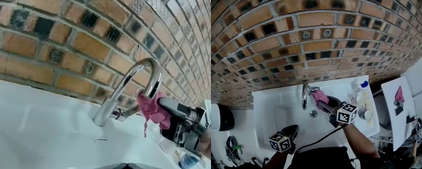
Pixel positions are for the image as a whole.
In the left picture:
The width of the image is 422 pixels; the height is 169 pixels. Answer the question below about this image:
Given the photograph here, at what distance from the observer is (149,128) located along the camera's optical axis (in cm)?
48.2

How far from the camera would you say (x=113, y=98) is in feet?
0.988

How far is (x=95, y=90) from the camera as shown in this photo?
35.4 centimetres

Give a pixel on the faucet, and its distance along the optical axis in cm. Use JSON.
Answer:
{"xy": [156, 76], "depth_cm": 16.9}

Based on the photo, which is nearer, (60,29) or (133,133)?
(60,29)

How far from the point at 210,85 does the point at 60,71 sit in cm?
118.3

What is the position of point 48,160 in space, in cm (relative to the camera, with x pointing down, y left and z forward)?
(18.9, 16.6, 20.0)

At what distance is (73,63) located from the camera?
11.71 inches

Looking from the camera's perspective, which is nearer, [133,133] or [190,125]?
[190,125]

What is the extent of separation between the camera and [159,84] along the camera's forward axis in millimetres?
164

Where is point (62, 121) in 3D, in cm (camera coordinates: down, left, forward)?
(10.4, 13.3, 27.6)

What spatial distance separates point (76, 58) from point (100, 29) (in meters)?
0.105

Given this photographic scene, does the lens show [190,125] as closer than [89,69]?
Yes

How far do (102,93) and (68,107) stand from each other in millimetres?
130

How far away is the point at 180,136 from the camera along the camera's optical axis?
0.184m

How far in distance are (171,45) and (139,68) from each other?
25.1cm

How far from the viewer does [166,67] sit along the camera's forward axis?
0.407 meters

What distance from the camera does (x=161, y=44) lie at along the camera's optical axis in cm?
35.1
